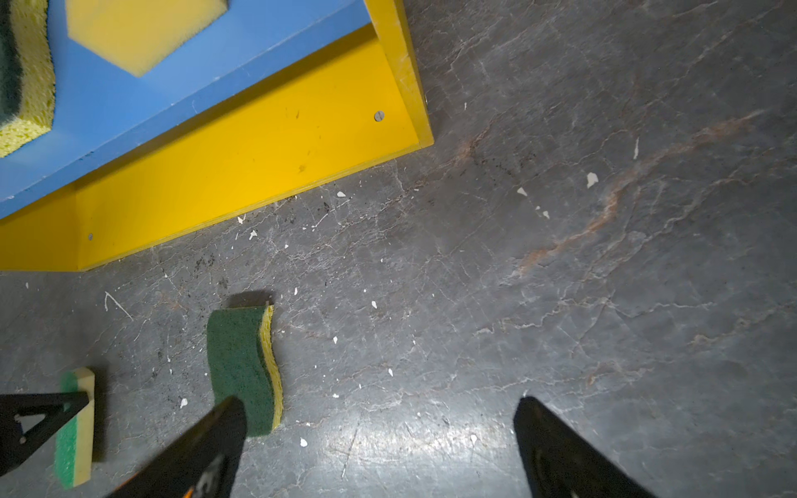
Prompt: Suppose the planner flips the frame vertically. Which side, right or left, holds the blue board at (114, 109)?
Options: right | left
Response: left

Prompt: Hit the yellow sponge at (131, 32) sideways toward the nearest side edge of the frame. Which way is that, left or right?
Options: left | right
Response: left

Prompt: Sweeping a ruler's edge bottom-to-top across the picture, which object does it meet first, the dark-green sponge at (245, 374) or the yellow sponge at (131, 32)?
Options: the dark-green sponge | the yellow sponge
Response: the dark-green sponge

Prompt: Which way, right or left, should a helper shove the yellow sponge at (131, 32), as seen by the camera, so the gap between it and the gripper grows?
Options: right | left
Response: left

